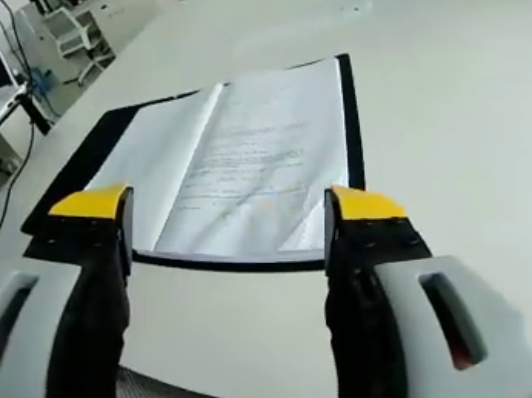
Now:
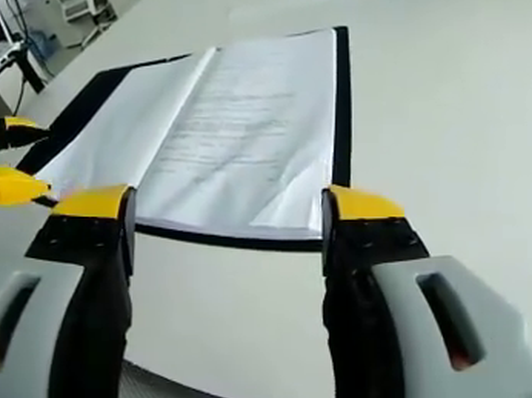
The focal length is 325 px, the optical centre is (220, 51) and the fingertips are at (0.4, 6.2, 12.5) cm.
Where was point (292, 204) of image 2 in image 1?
[316, 228]
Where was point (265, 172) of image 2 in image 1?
[287, 201]
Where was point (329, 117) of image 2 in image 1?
[341, 144]
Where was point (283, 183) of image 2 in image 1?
[306, 210]
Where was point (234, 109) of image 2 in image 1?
[250, 143]
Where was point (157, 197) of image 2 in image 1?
[186, 233]
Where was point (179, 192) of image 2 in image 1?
[207, 227]
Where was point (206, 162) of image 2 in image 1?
[230, 196]
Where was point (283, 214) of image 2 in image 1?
[309, 238]
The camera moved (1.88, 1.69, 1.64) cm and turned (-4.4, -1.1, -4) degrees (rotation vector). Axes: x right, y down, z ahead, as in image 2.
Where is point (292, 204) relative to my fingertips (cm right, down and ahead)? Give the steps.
In image 1: (316, 228)
Lens distortion: too large to triangulate
Depth by eye ≈ 21.9 cm
Right of the camera ≈ 5.4 cm
Down from the camera ≈ 11.4 cm
From the fingertips = (right, down, depth) - fingertips = (5.4, 11.4, 21.9) - (0.4, 6.2, 12.5) = (5.0, 5.2, 9.4) cm
If I closed now, would that point be between the fingertips? no
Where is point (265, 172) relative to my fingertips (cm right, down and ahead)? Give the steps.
In image 1: (287, 201)
Lens distortion: too large to triangulate
Depth by eye ≈ 25.7 cm
Right of the camera ≈ 3.7 cm
Down from the camera ≈ 10.2 cm
From the fingertips = (right, down, depth) - fingertips = (3.7, 10.2, 25.7) - (0.4, 6.2, 12.5) = (3.3, 4.0, 13.2) cm
If I closed now, would that point be between the fingertips? no
